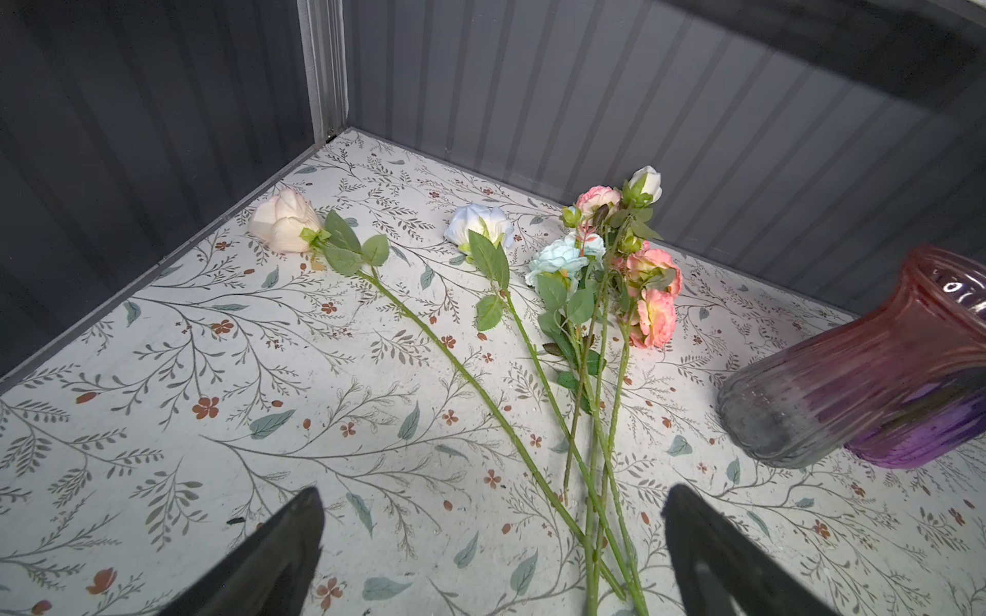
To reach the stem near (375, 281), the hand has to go left.
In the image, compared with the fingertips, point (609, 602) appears lower.
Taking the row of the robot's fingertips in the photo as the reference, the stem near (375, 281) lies above it.
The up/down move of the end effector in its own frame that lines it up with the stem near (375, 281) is 6.1 centimetres down.
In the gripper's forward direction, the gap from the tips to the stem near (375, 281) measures 30.3 centimetres.
